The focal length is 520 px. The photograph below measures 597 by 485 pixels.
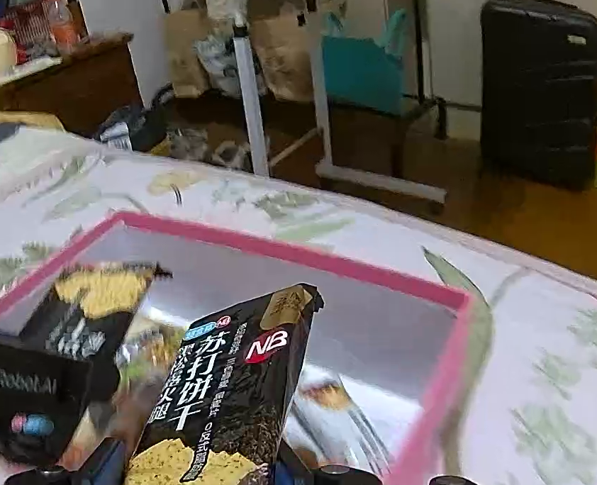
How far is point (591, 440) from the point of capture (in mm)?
310

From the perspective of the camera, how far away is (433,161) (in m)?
1.628

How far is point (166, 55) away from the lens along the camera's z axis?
77.13 inches

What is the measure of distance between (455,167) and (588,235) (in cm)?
46.9

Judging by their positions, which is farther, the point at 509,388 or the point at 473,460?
the point at 509,388

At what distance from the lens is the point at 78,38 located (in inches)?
51.30

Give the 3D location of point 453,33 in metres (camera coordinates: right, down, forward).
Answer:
(0.516, -0.674, 1.566)

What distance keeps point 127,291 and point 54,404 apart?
0.114 metres

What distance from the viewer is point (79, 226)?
62.4 centimetres

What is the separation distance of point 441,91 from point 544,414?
5.004 feet

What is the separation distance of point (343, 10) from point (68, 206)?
56.11 inches

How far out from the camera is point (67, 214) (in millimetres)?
659

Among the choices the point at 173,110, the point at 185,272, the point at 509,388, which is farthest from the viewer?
the point at 173,110

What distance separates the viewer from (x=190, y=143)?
170.9 centimetres

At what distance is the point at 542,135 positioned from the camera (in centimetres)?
141.9

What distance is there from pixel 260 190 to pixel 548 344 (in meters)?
0.387

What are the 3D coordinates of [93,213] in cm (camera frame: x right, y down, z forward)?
(-26.1, -4.2, 65.0)

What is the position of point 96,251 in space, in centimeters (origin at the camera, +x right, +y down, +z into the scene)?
(-15.9, 0.5, 40.2)

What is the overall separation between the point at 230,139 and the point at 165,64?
1.673 feet

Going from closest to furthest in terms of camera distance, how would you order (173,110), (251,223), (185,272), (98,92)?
1. (185,272)
2. (251,223)
3. (98,92)
4. (173,110)

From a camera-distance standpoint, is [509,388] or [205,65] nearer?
[509,388]

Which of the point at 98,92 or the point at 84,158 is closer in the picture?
the point at 84,158

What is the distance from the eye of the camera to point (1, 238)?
0.636m
